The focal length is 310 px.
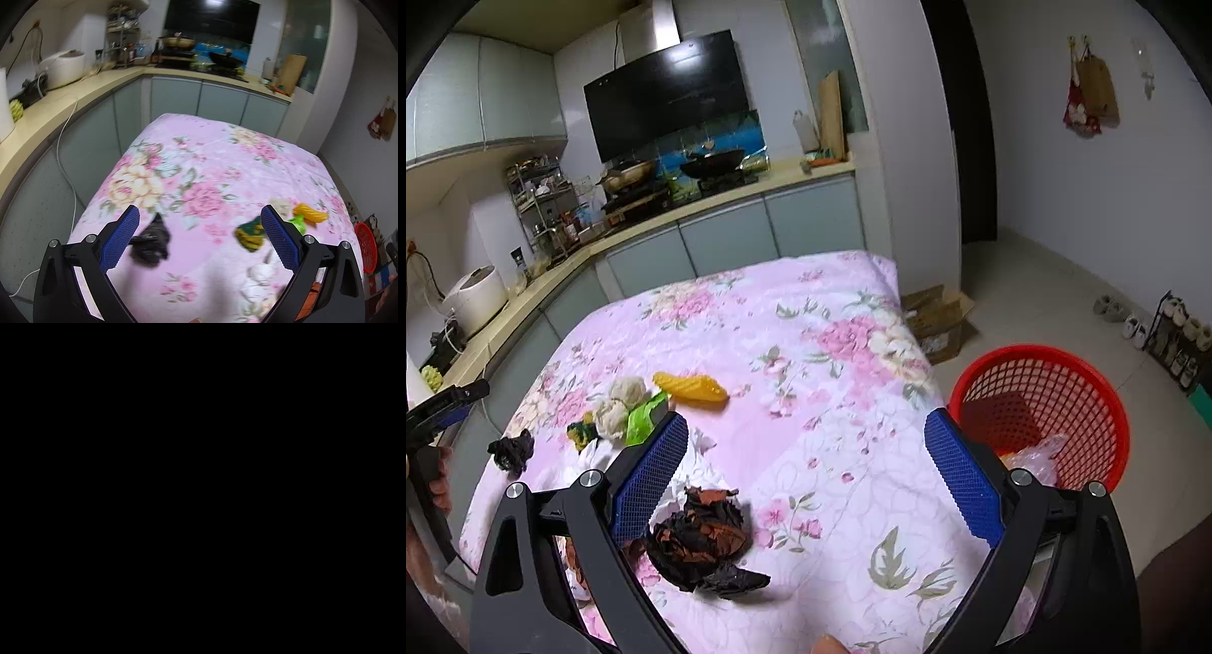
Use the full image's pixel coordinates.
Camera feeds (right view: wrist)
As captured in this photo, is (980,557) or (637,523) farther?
(980,557)

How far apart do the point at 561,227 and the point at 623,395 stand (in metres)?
1.378

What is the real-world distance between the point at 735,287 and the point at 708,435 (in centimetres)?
30.9

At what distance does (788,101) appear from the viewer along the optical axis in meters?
1.361

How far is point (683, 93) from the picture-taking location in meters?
1.132

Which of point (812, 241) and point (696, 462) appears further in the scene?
point (812, 241)

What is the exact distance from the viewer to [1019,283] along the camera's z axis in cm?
152.1

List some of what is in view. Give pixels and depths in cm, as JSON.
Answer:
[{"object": "wok", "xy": [712, 163], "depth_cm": 115.1}, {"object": "range hood", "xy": [668, 96], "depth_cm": 111.6}]

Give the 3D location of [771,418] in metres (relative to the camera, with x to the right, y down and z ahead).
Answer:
(-0.033, 0.082, 0.282)

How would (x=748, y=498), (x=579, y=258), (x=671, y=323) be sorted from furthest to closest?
(x=579, y=258) > (x=671, y=323) > (x=748, y=498)

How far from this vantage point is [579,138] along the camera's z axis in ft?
3.772

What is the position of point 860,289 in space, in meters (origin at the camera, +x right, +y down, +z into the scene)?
(0.077, -0.058, 0.436)

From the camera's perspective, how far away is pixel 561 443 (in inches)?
11.46

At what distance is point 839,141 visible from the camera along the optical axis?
1078 mm

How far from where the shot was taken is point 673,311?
0.501 metres

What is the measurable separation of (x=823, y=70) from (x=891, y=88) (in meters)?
0.517

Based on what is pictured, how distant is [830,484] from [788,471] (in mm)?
38

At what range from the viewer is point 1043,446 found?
28.4 cm
